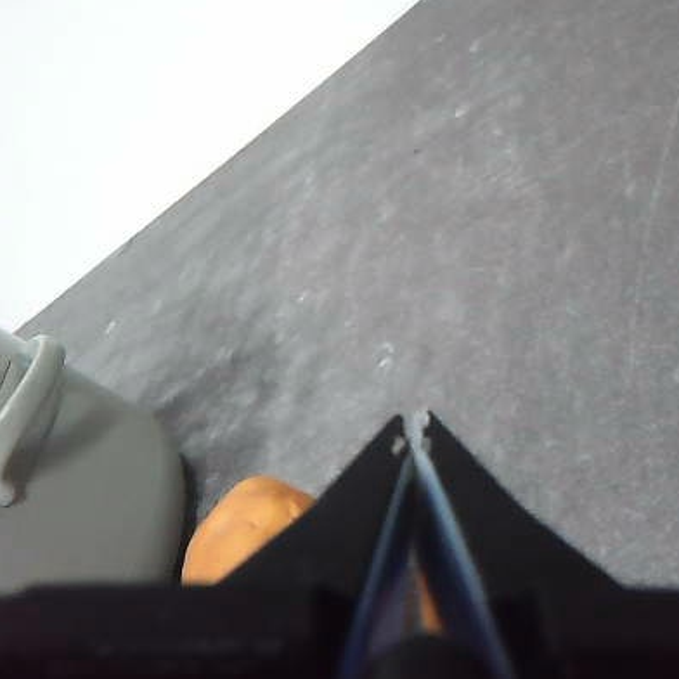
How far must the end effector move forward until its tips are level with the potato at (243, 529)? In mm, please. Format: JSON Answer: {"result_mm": 100}
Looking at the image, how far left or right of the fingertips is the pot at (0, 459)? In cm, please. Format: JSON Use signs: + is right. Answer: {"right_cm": -15.6}
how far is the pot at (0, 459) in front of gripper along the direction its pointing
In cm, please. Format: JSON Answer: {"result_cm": 13.8}
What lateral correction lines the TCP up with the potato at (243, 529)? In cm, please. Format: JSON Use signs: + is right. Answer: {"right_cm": -5.7}
